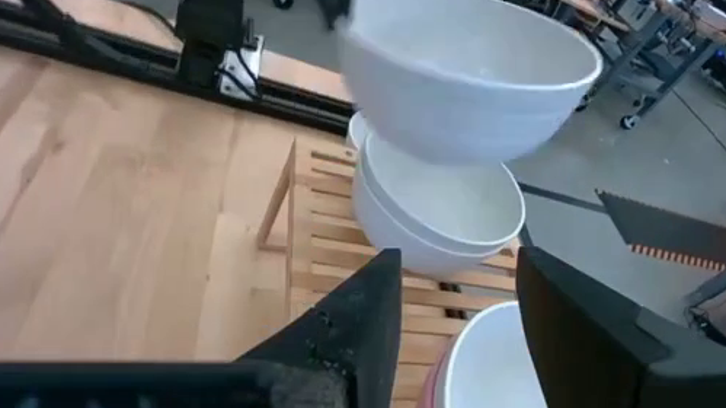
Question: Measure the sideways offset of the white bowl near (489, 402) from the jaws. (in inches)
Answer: right 1.5

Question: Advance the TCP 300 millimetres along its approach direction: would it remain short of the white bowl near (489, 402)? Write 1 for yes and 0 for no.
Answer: 0

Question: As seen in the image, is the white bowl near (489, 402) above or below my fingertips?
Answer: below

